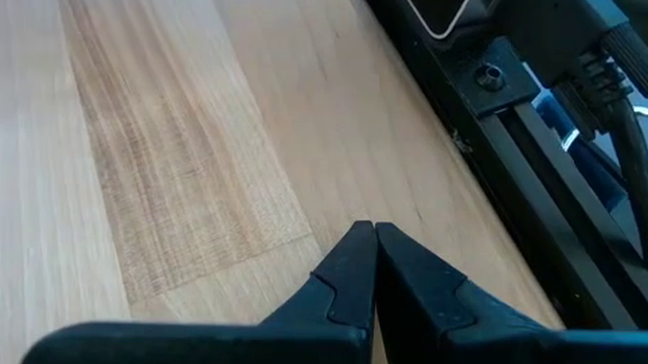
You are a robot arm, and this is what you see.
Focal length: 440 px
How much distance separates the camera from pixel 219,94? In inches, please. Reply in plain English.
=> Looks like 4.8 inches.
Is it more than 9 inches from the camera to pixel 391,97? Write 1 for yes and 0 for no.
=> 0
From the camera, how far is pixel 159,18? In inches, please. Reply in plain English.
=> I'd say 5.2 inches.
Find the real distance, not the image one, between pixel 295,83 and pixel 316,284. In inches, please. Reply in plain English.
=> Straight line: 2.8 inches.
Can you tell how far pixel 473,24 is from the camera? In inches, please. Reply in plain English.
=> Close to 4.6 inches.
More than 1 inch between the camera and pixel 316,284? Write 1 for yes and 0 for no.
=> 1
